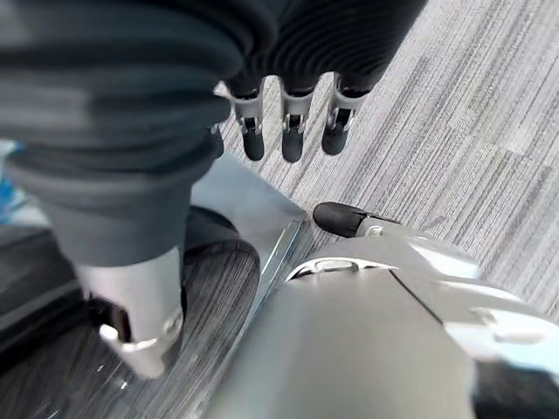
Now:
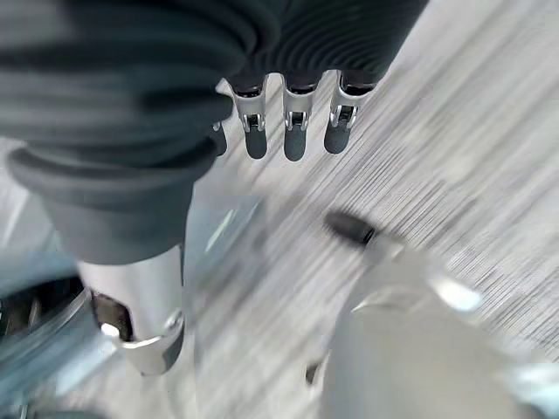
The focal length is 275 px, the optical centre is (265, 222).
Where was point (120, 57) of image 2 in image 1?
on the gripper
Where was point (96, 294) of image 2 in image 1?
on the gripper
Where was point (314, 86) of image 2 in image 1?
on the gripper
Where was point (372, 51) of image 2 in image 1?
on the gripper
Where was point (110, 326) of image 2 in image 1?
on the gripper
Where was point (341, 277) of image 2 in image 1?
hidden
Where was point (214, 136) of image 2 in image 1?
on the gripper
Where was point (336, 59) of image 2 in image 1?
on the gripper
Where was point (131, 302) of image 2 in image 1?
on the gripper
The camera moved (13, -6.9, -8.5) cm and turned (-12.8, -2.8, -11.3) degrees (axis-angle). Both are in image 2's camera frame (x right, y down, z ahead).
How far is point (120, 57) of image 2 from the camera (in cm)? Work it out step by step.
Match in image 1: it moves with the camera, so can't triangulate
Estimated depth ≈ 3.7 cm
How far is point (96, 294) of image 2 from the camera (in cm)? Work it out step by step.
Match in image 1: it moves with the camera, so can't triangulate
Estimated depth ≈ 6.5 cm
